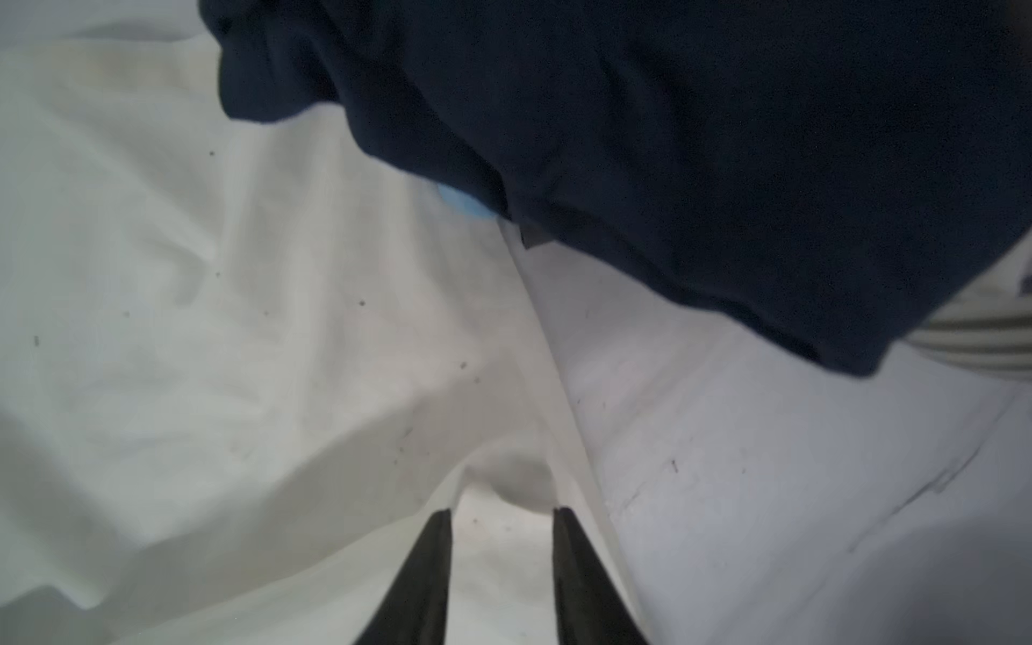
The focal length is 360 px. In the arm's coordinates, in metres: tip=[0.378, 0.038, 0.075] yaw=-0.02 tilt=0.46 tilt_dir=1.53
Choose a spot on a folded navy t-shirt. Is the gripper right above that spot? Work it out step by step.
Folded navy t-shirt: at (670, 141)
Spot straight below the gripper: (496, 443)
Error right in the picture ≈ 0.042 m
Error up in the picture ≈ 0.090 m
Picture right, in the arm's axes = (cos(yaw), sin(yaw)) = (cos(-0.02), sin(-0.02)) = (1.000, -0.020)
Picture up, in the arm's axes = (-sin(yaw), cos(yaw)) = (0.020, 1.000)
Move = error right × picture right + error up × picture up = 0.042 × (1.000, -0.020) + 0.090 × (0.020, 1.000) = (0.044, 0.089) m
Target = tip + move = (0.378, 0.038) + (0.044, 0.089) = (0.422, 0.127) m
Distance to move = √(0.044² + 0.089²) = 0.099 m
Lined up (within 0.02 m)? 0.099 ≥ 0.02, so no
